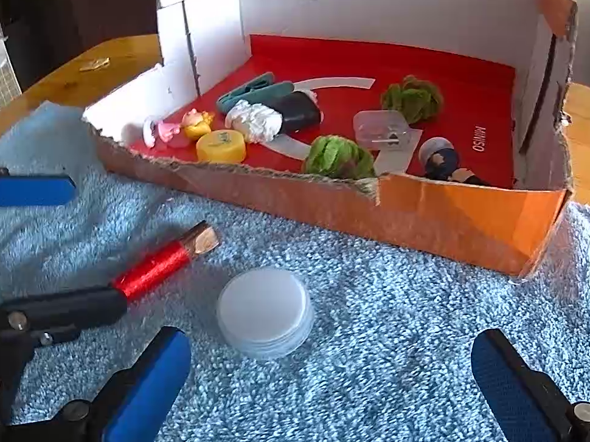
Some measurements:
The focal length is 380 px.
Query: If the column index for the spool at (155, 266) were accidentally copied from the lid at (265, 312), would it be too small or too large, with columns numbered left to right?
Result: too large
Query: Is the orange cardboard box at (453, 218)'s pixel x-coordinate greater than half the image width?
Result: yes
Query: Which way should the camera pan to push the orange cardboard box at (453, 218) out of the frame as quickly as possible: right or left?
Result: left
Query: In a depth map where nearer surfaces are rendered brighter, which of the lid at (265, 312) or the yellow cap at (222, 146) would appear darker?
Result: the yellow cap
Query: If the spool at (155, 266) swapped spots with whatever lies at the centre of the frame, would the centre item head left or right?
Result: left
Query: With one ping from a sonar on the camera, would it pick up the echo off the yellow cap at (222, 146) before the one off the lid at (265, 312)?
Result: no
